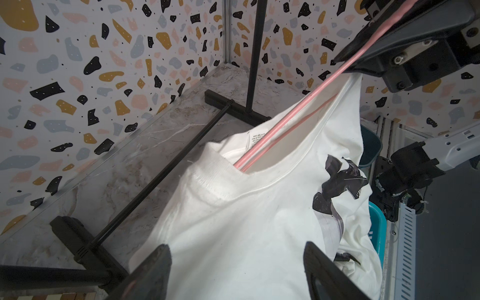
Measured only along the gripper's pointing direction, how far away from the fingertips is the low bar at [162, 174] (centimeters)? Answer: 33.9 cm.
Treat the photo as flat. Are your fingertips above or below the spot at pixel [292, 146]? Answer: Below.
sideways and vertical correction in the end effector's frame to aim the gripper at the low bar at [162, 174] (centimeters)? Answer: 20.9 cm to the left, then 16.8 cm down.
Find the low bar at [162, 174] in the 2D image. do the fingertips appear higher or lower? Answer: Lower.
